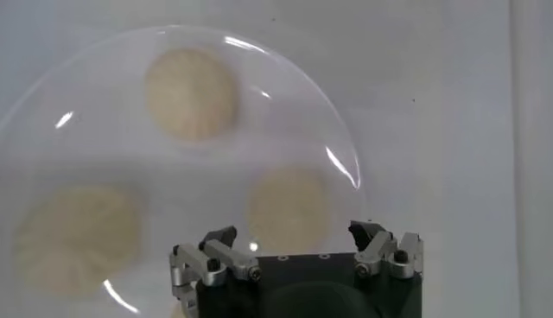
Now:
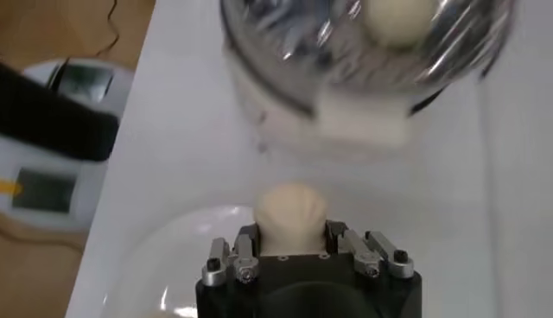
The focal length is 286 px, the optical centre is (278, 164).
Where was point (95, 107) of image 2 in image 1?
out of view
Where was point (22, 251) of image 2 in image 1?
out of view
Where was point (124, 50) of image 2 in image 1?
out of view
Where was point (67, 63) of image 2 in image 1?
out of view
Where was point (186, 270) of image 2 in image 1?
[132, 130]
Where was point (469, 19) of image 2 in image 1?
out of view
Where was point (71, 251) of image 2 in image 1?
out of view
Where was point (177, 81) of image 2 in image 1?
out of view
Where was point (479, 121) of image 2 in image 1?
out of view
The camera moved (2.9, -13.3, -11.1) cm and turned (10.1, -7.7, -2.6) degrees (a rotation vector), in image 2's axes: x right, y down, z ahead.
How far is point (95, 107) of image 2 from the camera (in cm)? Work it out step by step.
In image 1: out of view, so can't triangulate
Depth ≈ 93.8 cm
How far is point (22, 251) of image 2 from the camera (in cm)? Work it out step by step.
In image 1: out of view, so can't triangulate
Depth ≈ 100.8 cm
